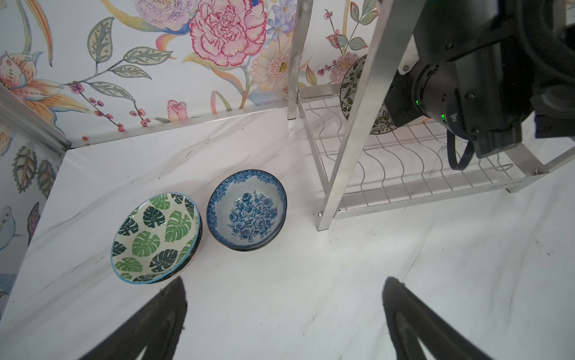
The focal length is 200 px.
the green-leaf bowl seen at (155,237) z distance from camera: 320 mm.
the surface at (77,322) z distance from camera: 284 mm.
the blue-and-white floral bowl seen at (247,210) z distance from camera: 335 mm.
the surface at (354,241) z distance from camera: 338 mm.
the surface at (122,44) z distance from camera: 376 mm.
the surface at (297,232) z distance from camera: 346 mm.
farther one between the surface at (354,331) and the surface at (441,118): The surface at (354,331).
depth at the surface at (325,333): 275 mm.
